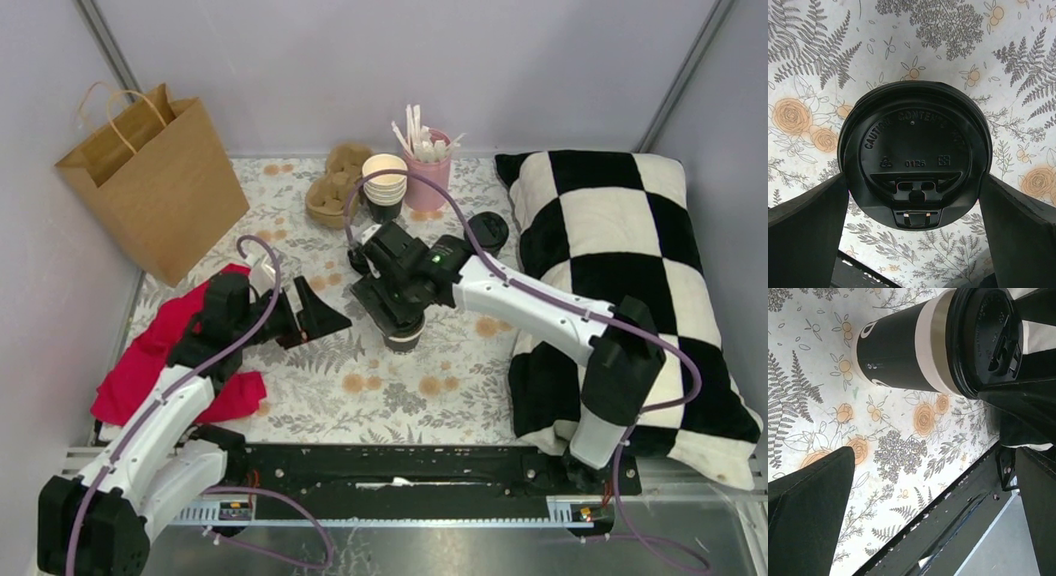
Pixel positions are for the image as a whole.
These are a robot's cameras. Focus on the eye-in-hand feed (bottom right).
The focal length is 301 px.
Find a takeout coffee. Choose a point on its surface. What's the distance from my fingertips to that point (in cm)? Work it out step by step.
Where the fingertips would meet: at (936, 449), depth ≈ 14.9 cm
Takeout coffee: at (901, 353), depth ≈ 23.7 cm
Forward = object depth − fingertip depth = 23.7 − 14.9 = 8.8 cm
Right of the fingertips ≈ -2.8 cm
Down from the fingertips ≈ -6.5 cm
Straight-line distance = √(forward² + right² + down²) = √(8.8² + (-2.8)² + (-6.5)²) = 11.3 cm
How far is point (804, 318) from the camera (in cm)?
24.8
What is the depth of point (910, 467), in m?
0.36
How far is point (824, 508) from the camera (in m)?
0.11
